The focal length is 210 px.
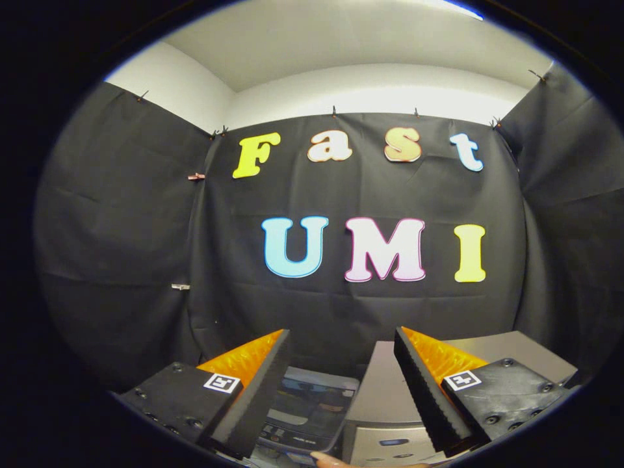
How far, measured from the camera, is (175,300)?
3.061ft

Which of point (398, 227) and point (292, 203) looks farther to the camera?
point (292, 203)

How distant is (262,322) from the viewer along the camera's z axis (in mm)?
949

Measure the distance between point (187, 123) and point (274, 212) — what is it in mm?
991

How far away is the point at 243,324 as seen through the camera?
3.182 ft

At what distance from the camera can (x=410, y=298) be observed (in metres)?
0.817

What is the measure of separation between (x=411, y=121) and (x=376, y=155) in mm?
380

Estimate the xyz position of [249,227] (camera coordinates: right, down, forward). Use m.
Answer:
(-0.322, -0.038, 1.067)

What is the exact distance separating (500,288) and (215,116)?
2465 mm

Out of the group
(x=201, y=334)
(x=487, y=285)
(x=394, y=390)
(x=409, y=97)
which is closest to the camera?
(x=394, y=390)

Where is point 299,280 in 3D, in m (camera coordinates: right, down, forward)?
(-0.062, 0.242, 0.951)

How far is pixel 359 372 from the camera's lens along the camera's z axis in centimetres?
78.7

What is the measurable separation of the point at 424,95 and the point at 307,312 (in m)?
1.736

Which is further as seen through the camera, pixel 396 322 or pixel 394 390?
pixel 396 322

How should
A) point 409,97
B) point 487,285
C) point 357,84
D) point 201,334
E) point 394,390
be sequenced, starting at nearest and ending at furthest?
point 394,390
point 487,285
point 201,334
point 409,97
point 357,84

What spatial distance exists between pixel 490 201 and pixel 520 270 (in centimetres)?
43.8

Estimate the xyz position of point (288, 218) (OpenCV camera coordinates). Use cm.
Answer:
(-11.4, -8.9, 103.1)

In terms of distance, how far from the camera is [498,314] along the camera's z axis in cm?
65.3

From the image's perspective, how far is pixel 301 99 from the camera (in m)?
1.306

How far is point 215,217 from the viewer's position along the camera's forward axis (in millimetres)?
1121

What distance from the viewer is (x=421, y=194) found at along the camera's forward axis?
89.8cm

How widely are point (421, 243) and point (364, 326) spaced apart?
500 mm
